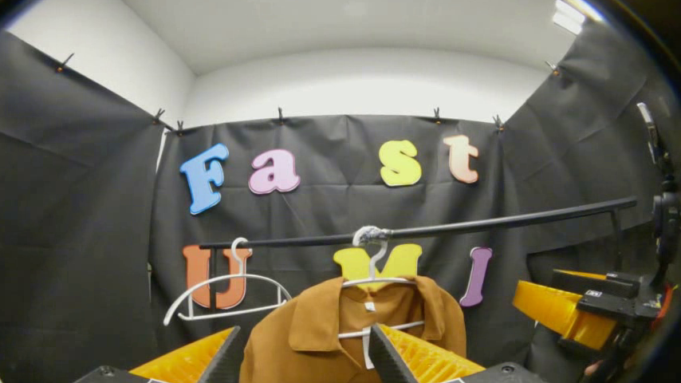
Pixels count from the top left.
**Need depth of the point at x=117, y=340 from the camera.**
499 millimeters

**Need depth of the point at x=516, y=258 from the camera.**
823 millimeters

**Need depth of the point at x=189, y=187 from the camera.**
1006 millimeters

